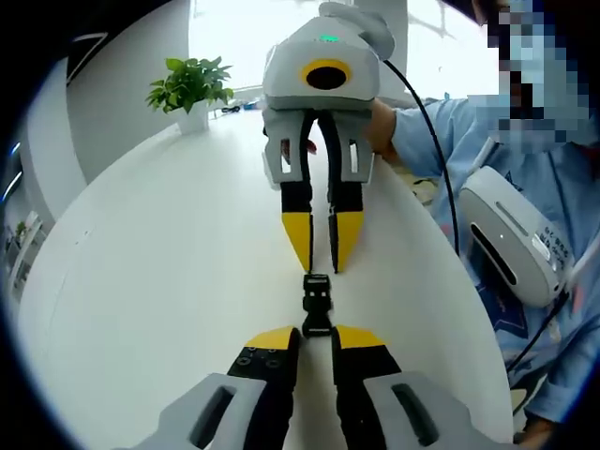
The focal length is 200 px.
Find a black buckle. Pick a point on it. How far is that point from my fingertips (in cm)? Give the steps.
Where the fingertips would meet: at (304, 312), depth ~ 12.4 cm
Black buckle: at (317, 285), depth ~ 15.3 cm
Forward = object depth - fingertip depth = 15.3 - 12.4 = 2.9 cm
Right of the fingertips ~ 1.0 cm
Down from the fingertips ~ -1.1 cm
Total distance = sqrt(forward**2 + right**2 + down**2) = sqrt(2.9**2 + 1.0**2 + (-1.1)**2) = 3.3 cm
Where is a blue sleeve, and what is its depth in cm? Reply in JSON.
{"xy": [453, 116], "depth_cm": 20.3}
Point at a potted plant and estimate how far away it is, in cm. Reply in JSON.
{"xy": [192, 84], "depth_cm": 46.5}
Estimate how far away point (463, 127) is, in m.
0.193
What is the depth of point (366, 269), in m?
0.173
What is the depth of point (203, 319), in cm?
13.6
